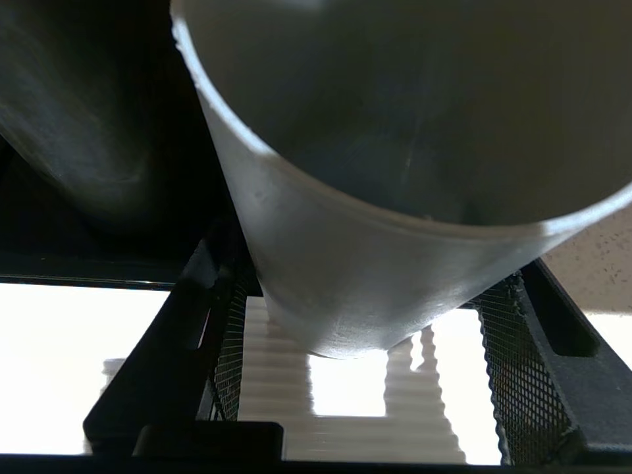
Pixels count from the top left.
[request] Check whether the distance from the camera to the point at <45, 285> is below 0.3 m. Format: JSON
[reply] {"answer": true}
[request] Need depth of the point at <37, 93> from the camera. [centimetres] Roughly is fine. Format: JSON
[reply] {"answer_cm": 10}
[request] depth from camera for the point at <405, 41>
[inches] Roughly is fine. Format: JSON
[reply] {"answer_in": 4}
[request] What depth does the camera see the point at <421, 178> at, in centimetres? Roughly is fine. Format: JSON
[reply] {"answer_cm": 13}
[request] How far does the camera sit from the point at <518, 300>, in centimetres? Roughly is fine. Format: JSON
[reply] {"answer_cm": 9}
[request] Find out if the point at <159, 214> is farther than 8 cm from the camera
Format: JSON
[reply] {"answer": true}
